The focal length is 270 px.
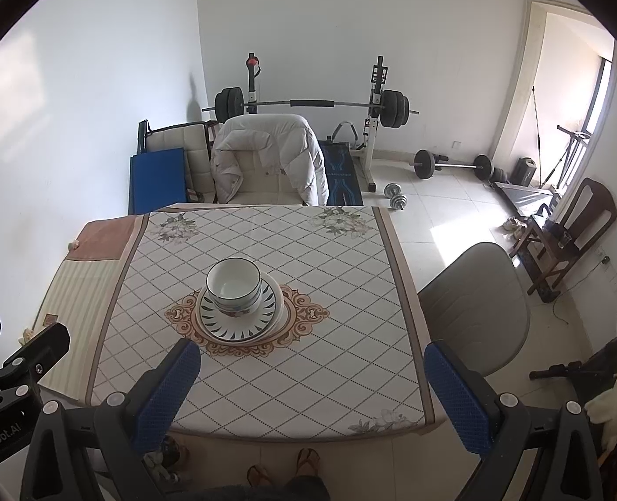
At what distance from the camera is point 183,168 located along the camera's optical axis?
125.2 centimetres

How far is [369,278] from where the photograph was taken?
0.691 metres

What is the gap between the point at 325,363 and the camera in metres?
0.539

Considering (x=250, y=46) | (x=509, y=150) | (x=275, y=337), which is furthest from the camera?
(x=509, y=150)

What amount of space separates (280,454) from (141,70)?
2.048 m

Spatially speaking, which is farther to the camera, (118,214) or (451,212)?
(451,212)

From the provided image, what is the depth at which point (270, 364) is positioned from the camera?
53.4 centimetres

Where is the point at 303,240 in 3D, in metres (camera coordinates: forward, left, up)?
(0.778, 0.013, 0.028)

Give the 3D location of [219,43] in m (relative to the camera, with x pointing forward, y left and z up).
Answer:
(1.714, 0.753, 1.777)

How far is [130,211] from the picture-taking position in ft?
3.862

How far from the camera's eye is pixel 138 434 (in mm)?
61

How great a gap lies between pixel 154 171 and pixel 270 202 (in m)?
0.651

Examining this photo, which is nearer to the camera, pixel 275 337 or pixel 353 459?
pixel 275 337

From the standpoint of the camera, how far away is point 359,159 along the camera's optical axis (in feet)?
7.815

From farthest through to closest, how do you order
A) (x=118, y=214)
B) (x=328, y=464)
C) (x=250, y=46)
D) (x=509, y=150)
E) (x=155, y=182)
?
(x=509, y=150) > (x=250, y=46) > (x=155, y=182) > (x=118, y=214) > (x=328, y=464)

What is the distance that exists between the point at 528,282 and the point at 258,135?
212.3cm

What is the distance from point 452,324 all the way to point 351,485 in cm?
80.6

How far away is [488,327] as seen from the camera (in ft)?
1.874

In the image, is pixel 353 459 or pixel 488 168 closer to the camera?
pixel 353 459

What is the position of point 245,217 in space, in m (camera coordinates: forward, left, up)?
(0.847, 0.202, 0.106)

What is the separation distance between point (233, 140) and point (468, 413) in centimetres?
135.0

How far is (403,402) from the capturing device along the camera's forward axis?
18.65 inches

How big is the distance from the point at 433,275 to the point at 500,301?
3.550ft
